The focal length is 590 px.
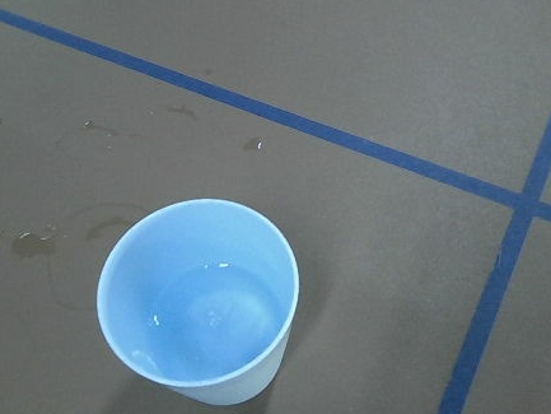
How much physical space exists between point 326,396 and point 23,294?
0.169 metres

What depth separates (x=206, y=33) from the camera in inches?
15.71

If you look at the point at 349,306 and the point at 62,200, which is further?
the point at 62,200

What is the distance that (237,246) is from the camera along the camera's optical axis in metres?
0.266

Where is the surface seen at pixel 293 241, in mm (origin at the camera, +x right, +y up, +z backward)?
(10, -19, -318)

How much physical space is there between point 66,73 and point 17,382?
0.204 m

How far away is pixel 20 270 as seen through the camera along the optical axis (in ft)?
1.041

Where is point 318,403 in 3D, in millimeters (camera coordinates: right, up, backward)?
(20, -92, -273)

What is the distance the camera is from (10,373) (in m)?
0.288

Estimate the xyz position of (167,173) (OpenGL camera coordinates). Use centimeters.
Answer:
(-6.3, 1.9, -34.4)

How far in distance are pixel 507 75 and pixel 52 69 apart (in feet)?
0.952

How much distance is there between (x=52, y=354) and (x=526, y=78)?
31.4 cm

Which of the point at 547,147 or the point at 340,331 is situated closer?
the point at 340,331

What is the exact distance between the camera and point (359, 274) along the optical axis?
305 mm

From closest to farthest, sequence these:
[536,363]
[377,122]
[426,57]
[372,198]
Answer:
[536,363] → [372,198] → [377,122] → [426,57]

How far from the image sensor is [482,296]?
0.296m

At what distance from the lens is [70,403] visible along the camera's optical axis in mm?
279

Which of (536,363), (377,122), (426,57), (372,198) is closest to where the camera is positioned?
(536,363)

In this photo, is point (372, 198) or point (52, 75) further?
point (52, 75)

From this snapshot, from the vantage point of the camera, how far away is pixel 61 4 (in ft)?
1.386

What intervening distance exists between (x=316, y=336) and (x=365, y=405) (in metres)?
0.040

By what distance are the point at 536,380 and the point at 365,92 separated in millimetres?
189

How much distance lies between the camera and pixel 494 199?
32.3 cm
